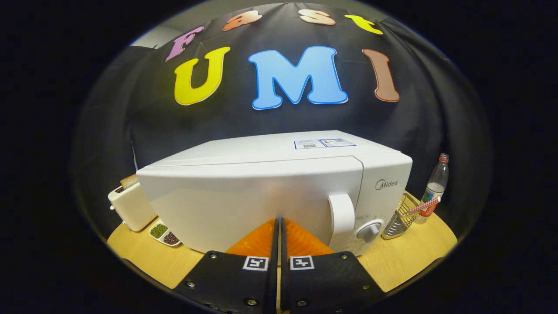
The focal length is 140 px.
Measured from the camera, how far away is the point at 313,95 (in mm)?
436

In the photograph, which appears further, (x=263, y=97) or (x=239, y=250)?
(x=263, y=97)

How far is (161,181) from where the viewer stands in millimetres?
127

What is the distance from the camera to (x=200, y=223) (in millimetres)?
151

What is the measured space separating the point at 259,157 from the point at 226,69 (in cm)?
53.7

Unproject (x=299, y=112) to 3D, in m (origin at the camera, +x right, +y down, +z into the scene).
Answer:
(0.059, -0.198, 0.466)

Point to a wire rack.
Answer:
(399,220)

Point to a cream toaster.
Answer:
(131,204)

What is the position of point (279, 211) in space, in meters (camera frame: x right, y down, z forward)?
(-0.003, 0.054, 0.131)

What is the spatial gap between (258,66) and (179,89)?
383mm

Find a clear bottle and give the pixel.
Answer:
(436,185)

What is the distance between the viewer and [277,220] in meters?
0.13

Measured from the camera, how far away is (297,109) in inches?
18.22

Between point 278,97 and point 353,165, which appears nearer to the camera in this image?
point 353,165

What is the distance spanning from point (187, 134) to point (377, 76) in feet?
2.70

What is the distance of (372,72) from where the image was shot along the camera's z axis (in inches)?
13.77

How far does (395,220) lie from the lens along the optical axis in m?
0.20

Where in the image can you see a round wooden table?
(406,257)

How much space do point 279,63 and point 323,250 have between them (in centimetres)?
58.8

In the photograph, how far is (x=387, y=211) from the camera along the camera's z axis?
13.1 cm

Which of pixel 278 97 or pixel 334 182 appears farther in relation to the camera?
pixel 278 97
